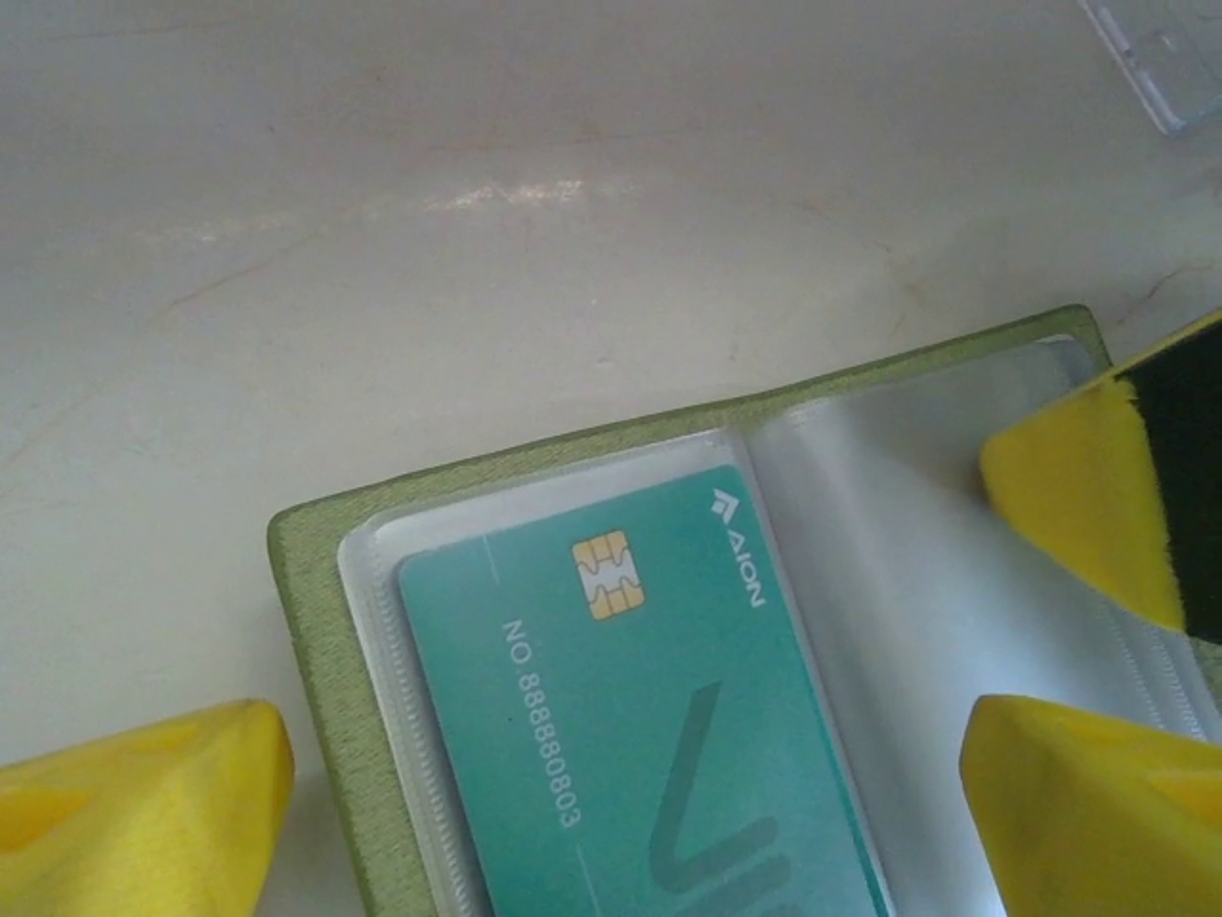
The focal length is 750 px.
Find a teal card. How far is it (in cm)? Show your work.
Position in the image: (634, 726)
Edges: (458, 789), (812, 686)
Span in pixels = sqrt((812 - 458)**2 + (789 - 686)**2) = 369 px
True span ~ 5.4 cm
Depth = focal length * true span / span in pixels = 750 * 5.4 / 369 = 11.0 cm
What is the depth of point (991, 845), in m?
0.09
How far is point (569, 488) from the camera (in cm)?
11.1
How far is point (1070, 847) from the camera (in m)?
0.07
